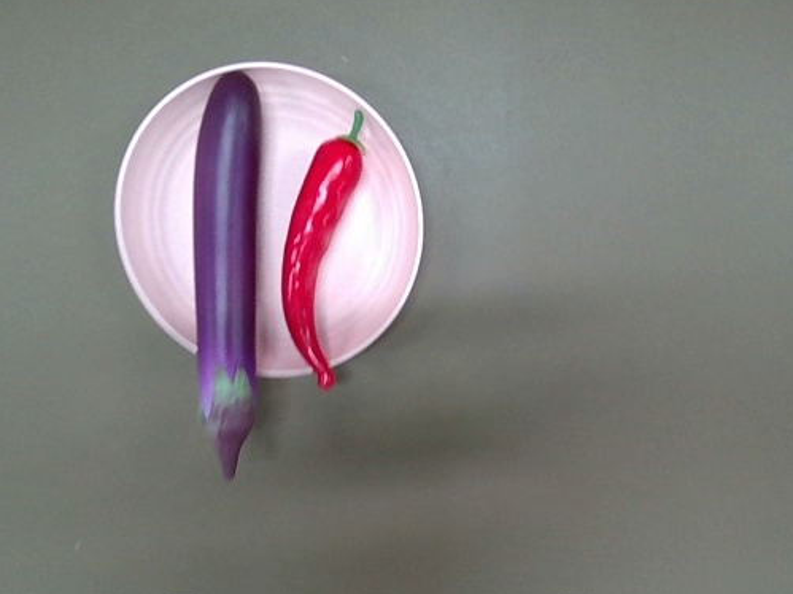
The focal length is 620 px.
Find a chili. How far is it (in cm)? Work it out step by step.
Position in the image: (318, 246)
Endpoints: (304, 358), (333, 138)
Span in pixels = √((333 − 304)² + (358 − 138)²) = 222 px
True span ≈ 14.4 cm
Distance from the camera = focal length × true span / span in pixels = 620 × 14.4 / 222 = 40.2 cm
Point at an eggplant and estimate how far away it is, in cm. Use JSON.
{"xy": [224, 246], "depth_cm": 38.3}
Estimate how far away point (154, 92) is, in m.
0.401
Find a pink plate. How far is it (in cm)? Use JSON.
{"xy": [390, 253], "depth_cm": 42.0}
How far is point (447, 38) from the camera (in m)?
0.400
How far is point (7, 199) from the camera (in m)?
0.410
